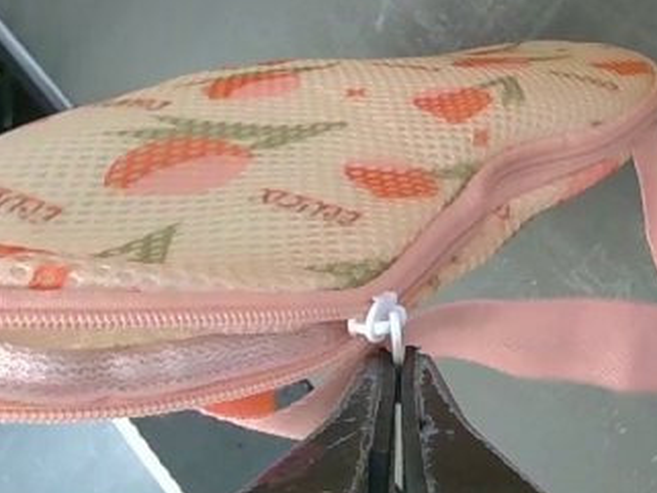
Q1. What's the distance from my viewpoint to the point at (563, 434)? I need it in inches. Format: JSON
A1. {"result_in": 14.0}

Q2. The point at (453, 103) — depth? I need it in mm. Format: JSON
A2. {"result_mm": 206}

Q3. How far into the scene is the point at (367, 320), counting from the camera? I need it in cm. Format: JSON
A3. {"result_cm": 13.8}

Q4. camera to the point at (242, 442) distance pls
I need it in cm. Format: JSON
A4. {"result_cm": 45.9}

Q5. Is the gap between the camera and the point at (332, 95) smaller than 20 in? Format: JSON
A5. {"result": true}

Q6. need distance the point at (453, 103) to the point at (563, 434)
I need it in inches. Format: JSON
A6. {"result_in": 8.2}

